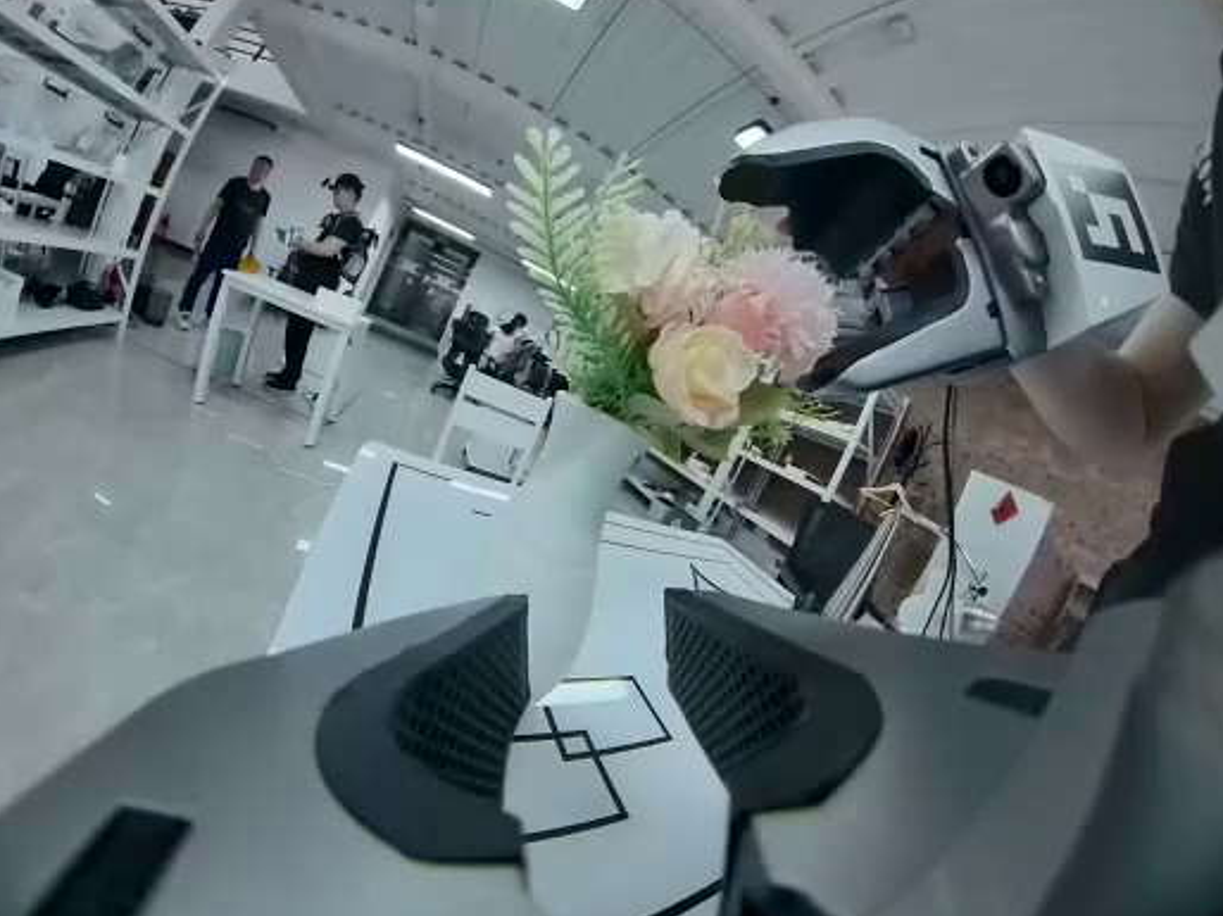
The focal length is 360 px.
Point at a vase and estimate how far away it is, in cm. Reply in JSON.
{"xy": [550, 522], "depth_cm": 18.8}
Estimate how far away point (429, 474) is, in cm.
48.6
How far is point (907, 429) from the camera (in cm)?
230.6
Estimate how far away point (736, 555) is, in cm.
77.7
